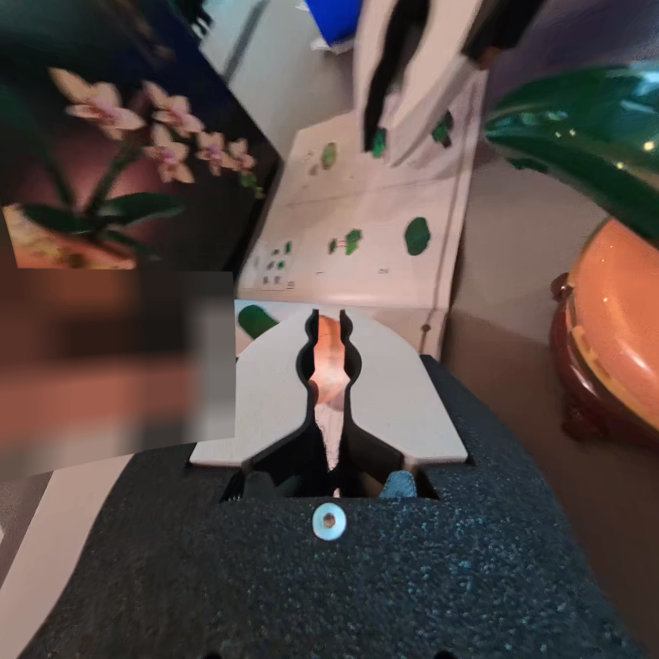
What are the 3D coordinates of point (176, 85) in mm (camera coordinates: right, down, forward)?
(-108, -172, 195)

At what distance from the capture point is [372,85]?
0.501ft

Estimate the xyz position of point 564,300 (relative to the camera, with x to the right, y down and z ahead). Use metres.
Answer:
(0.090, -0.011, 0.105)

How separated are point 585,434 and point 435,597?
0.110 meters

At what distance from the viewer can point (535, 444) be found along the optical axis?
12.2 cm

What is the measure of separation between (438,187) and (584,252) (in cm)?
13.0

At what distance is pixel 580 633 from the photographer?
0.038 metres

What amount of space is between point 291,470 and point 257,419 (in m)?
0.016

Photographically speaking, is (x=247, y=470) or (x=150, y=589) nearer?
(x=150, y=589)

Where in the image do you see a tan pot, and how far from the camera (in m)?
(620, 321), 0.067 m

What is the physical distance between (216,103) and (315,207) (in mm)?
110

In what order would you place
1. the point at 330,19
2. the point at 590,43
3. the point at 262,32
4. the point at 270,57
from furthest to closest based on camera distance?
the point at 262,32, the point at 270,57, the point at 330,19, the point at 590,43

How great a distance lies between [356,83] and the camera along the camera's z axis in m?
0.269

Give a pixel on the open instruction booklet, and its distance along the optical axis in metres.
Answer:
(374,214), 0.206 metres

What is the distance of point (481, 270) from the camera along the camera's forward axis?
15.7cm

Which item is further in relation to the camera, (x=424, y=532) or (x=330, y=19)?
(x=330, y=19)

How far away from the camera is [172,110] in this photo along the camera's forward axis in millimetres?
195

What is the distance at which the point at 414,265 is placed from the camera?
0.572ft

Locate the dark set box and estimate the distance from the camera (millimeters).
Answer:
(125, 142), 175 millimeters

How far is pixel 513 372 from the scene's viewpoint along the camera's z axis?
0.134 m
